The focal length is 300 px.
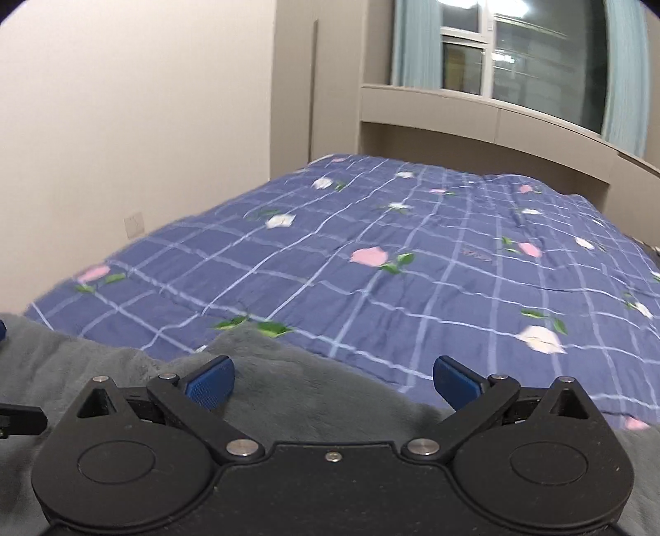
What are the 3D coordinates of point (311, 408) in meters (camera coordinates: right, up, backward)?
(-0.012, -0.064, -0.150)

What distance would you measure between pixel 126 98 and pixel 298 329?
3.657 feet

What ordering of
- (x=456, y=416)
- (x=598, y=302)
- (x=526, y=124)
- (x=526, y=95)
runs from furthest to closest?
(x=526, y=95) > (x=526, y=124) > (x=598, y=302) > (x=456, y=416)

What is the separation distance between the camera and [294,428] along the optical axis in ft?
0.471

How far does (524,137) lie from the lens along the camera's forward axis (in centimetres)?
111.3

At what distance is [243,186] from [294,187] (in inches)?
42.48

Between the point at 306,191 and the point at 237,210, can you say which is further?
the point at 306,191

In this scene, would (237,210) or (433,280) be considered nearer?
(433,280)

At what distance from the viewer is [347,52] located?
1220 mm

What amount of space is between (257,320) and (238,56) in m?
1.505

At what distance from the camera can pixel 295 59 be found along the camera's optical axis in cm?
132.2

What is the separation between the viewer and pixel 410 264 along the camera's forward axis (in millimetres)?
356

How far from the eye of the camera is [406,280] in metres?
0.329

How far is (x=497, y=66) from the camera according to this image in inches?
57.51

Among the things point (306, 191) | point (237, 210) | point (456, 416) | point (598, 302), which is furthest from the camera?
point (306, 191)

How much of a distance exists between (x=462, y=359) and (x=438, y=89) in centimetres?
182.0

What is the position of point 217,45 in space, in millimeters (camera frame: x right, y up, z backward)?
(-534, 1080, -1005)

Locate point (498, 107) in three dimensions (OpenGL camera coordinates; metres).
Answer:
(0.748, 0.807, -1.098)

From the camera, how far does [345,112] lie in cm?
139.4

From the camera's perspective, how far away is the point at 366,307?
285 millimetres

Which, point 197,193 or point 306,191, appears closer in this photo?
point 306,191

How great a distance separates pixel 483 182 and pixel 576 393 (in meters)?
0.930

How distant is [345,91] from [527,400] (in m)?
1.612
